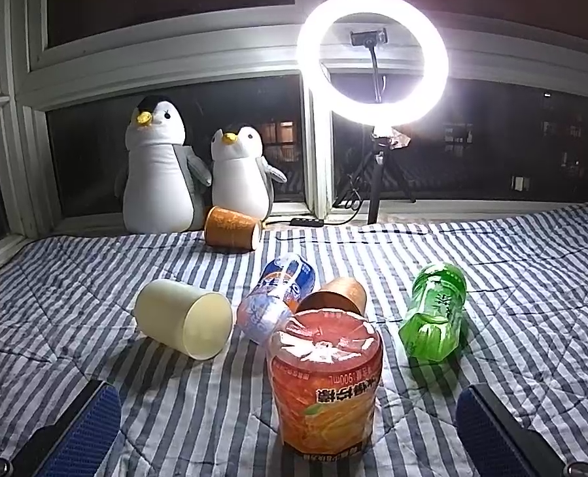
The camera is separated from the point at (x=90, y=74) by 0.769 meters.
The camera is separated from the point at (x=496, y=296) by 0.500 meters.
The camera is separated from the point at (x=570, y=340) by 0.390 meters.
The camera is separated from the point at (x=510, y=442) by 0.075 meters.
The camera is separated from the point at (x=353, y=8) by 0.582 meters.
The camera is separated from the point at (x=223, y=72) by 0.781 meters.
